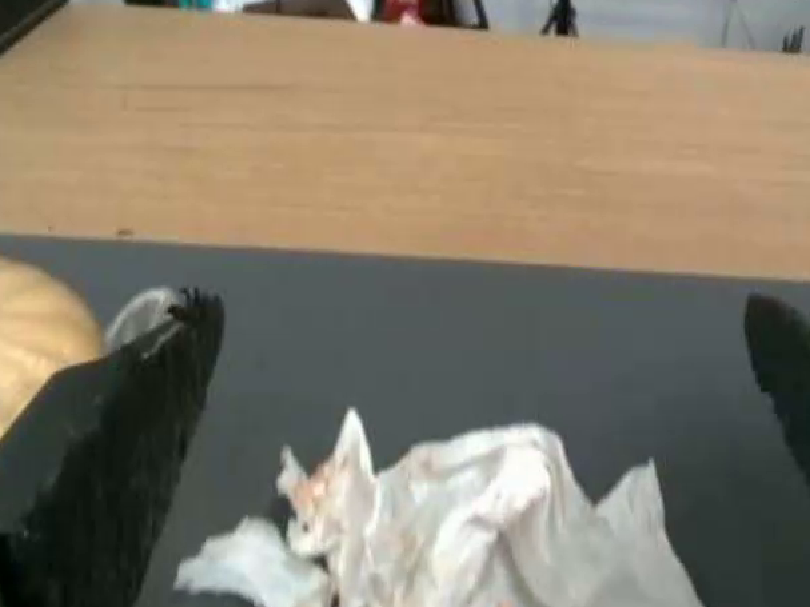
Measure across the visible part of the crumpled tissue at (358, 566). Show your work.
True size ≈ 14.2 cm
Opposite edges: (177, 572), (677, 556)
Size in pixels = √((677 − 177)² + (572 − 556)²) = 500 px
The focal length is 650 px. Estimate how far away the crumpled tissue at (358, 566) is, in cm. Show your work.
Distance from the camera = focal length × true size ÷ size in pixels = 650 × 14.2 ÷ 500 = 18.5 cm
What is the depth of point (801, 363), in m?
0.110
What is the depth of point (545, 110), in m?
0.418
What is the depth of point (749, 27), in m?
2.657
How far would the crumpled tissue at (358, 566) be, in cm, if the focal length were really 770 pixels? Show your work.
Distance from the camera = focal length × true size ÷ size in pixels = 770 × 14.2 ÷ 500 = 21.9 cm
